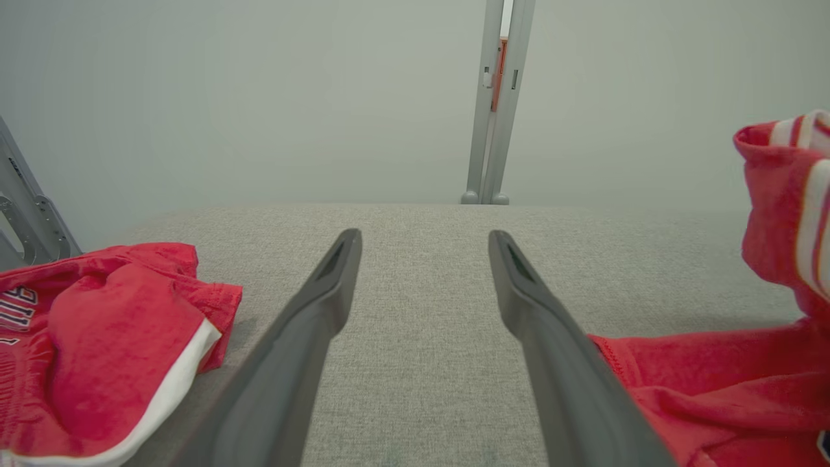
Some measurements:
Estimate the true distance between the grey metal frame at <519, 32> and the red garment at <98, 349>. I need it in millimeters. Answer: 676
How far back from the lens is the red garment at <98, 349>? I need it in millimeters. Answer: 144
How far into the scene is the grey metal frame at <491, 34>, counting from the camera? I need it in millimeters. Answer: 575
